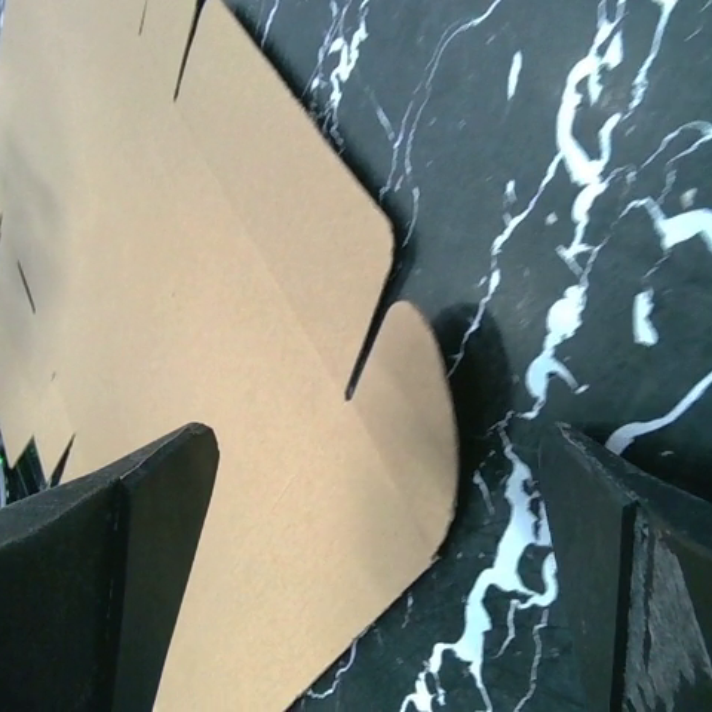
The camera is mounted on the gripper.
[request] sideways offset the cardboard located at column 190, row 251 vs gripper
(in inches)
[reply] 3 left
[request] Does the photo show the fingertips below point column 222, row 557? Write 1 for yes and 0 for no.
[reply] 0
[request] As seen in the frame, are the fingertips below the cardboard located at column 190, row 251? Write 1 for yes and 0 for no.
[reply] 1
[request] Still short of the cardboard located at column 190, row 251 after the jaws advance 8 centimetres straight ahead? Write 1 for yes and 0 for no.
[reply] 1
